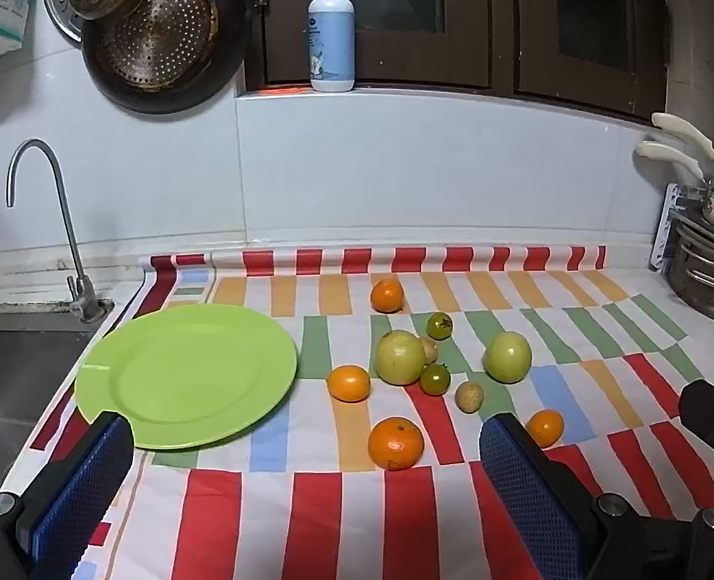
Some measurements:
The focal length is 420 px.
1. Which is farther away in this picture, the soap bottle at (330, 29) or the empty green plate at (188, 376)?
That would be the soap bottle.
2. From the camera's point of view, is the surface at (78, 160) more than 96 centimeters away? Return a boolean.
False
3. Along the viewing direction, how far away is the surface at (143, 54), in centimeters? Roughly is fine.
40 centimeters.
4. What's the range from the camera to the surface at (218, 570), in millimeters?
Close to 214 millimeters.
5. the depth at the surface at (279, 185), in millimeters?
546 millimeters.
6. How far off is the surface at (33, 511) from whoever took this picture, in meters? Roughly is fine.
The depth is 0.05 meters.
